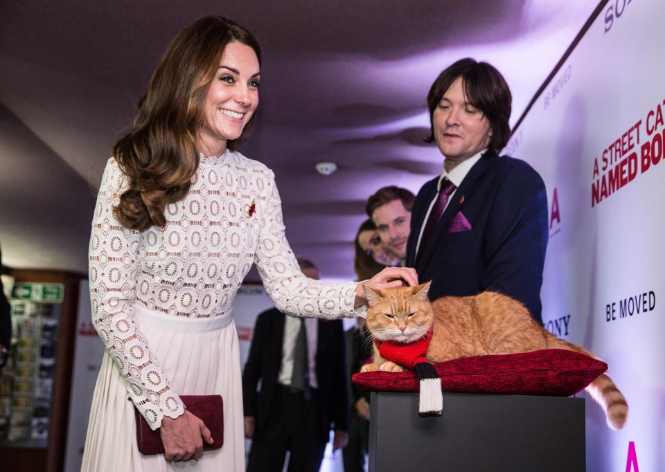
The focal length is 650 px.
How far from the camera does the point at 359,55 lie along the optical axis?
12.5 feet

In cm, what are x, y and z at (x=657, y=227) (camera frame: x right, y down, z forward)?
(106, -3, 214)

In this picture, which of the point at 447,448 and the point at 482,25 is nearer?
the point at 447,448

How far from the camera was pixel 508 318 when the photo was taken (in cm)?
189

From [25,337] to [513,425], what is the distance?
10712 millimetres

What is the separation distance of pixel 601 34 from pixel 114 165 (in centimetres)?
223

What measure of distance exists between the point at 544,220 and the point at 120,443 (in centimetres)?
146

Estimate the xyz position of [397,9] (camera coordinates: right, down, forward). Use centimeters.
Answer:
(33, -114, 329)

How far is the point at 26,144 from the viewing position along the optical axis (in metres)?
5.24

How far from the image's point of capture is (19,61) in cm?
403

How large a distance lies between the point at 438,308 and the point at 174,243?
84 centimetres

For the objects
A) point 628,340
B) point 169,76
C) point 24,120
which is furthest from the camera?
point 24,120

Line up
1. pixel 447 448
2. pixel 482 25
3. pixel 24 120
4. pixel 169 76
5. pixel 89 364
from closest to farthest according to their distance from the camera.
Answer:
pixel 447 448
pixel 169 76
pixel 482 25
pixel 24 120
pixel 89 364

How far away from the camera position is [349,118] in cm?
476

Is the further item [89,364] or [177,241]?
[89,364]

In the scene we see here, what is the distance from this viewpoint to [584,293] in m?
2.88

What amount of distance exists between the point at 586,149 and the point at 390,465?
2.02 m

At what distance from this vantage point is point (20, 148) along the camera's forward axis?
5.29 metres

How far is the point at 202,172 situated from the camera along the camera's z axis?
5.74 ft

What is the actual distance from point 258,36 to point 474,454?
110 inches

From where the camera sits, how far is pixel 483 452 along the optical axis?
1457 millimetres

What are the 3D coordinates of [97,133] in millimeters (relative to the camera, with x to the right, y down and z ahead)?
(-1819, -790, 5062)

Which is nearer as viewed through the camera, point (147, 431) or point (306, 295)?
point (147, 431)
